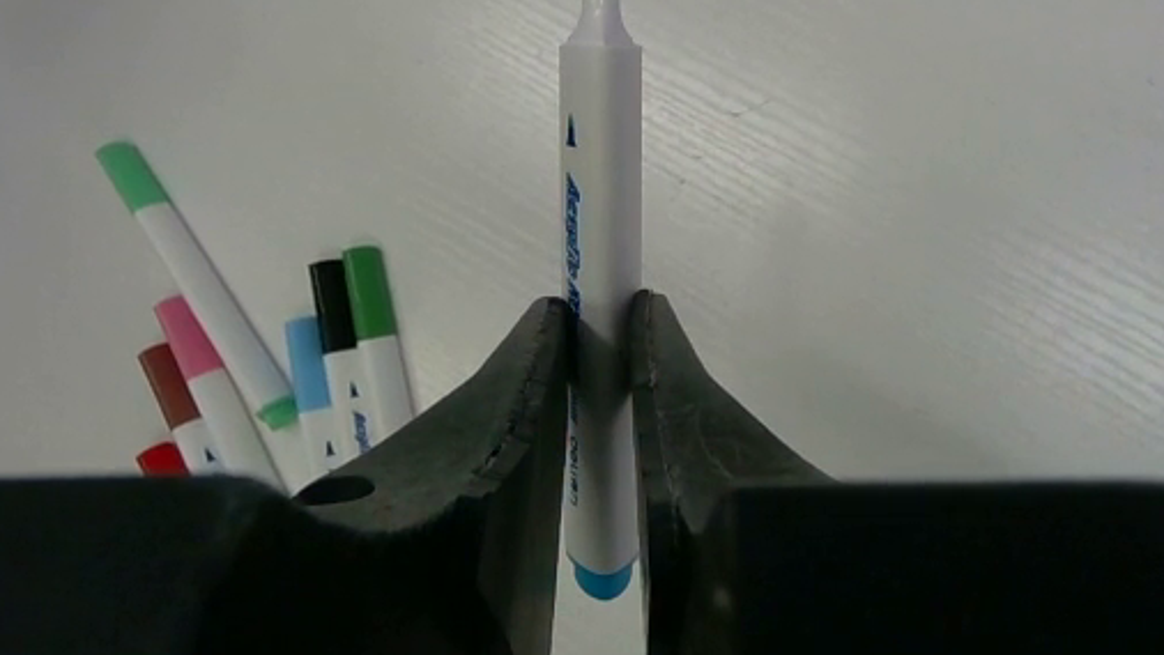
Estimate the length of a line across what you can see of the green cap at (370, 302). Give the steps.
Physical size ≈ 3.0 cm
Endpoints: (359, 246), (377, 336)
Apparent size = sqrt((377 - 359)^2 + (336 - 246)^2) = 92 px
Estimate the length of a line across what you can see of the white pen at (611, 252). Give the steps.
Physical size ≈ 1.2 cm
Endpoints: (564, 252), (640, 252)
Apparent size = 640 - 564 = 76 px
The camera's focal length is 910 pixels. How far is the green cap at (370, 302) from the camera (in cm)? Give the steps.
Depth = focal length * physical size / apparent size = 910 * 3.0 / 92 = 29.7 cm
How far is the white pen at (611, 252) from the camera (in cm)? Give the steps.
Depth = focal length * physical size / apparent size = 910 * 1.2 / 76 = 14.4 cm
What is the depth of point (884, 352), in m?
0.252
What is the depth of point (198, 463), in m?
0.300
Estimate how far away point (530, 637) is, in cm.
9.0
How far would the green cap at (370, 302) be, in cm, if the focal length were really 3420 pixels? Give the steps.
Depth = focal length * physical size / apparent size = 3420 * 3.0 / 92 = 111.5 cm
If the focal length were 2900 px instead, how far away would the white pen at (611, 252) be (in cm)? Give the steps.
Depth = focal length * physical size / apparent size = 2900 * 1.2 / 76 = 45.8 cm
